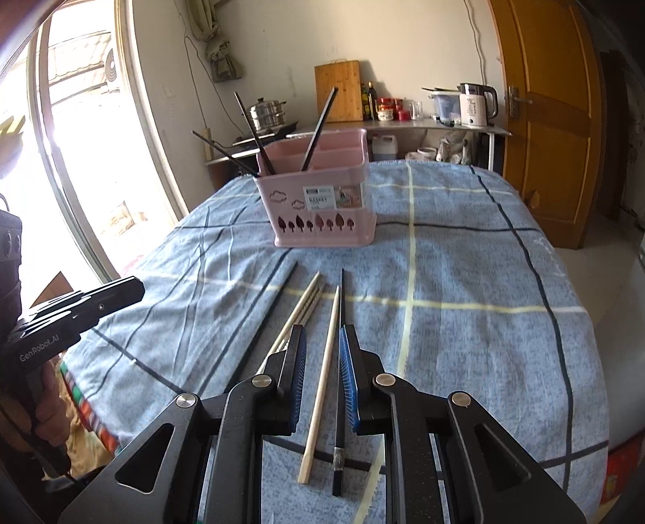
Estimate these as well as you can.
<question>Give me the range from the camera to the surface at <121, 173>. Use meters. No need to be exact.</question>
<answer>About 2.24 m</answer>
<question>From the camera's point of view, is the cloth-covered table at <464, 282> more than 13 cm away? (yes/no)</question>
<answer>Yes</answer>
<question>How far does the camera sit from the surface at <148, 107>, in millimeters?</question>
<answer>About 951 mm</answer>
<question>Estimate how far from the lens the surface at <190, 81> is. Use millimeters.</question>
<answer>About 1116 mm</answer>
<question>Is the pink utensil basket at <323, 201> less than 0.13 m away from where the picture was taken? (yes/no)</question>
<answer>No</answer>
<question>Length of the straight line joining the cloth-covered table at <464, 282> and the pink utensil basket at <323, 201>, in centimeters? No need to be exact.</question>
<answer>About 19 cm</answer>
